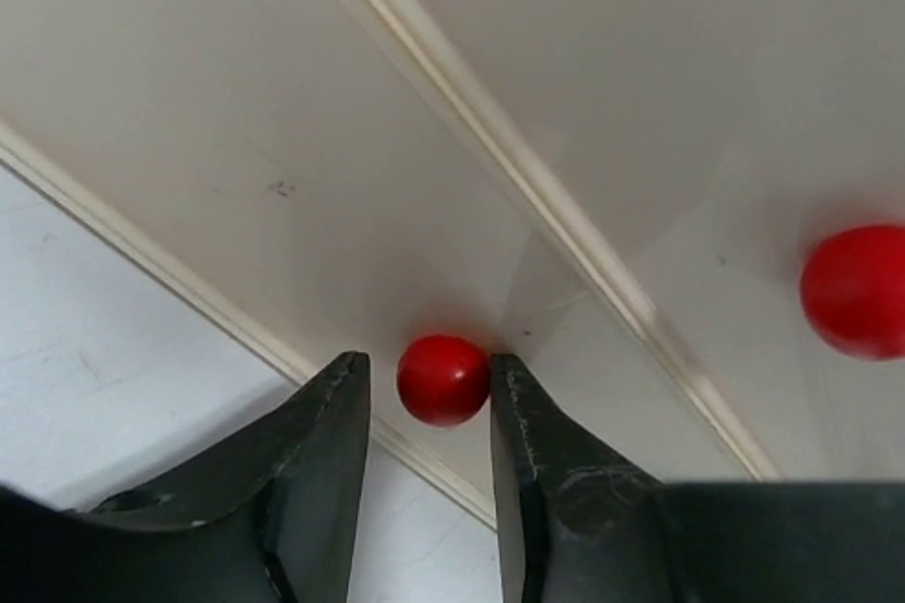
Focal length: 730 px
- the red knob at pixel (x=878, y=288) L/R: right
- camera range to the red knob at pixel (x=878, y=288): 3.8 inches
